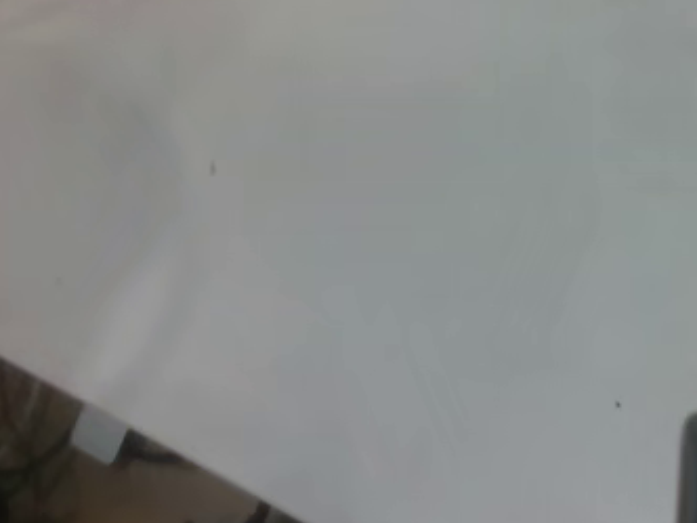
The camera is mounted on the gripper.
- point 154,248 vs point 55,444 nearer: point 154,248
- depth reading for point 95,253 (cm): 53.0
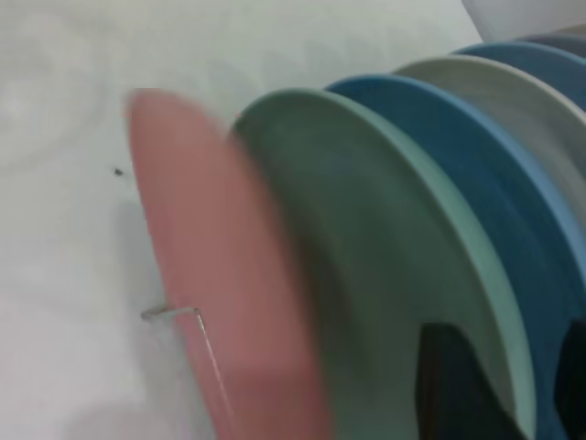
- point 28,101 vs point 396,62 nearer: point 28,101
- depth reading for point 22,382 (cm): 29.5
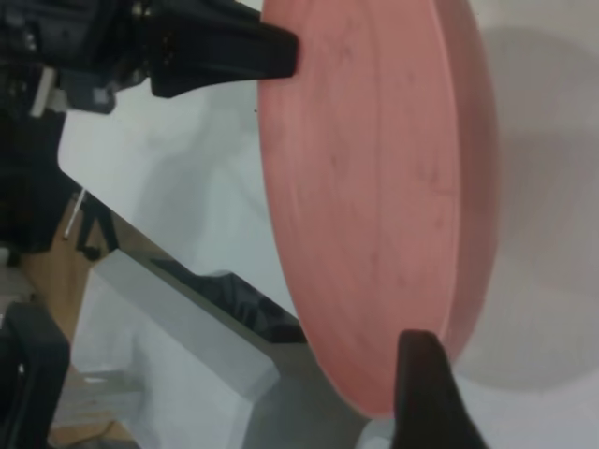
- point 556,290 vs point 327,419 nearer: point 556,290
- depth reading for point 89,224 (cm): 249.4
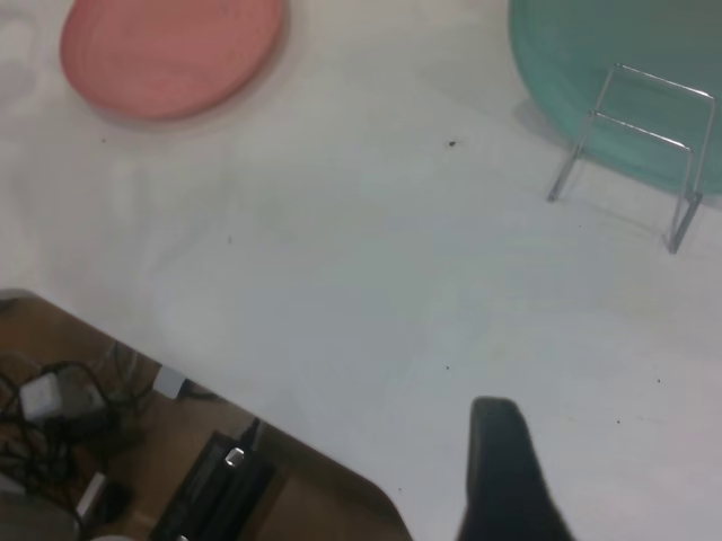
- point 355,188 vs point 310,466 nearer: point 355,188
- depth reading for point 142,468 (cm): 141.1
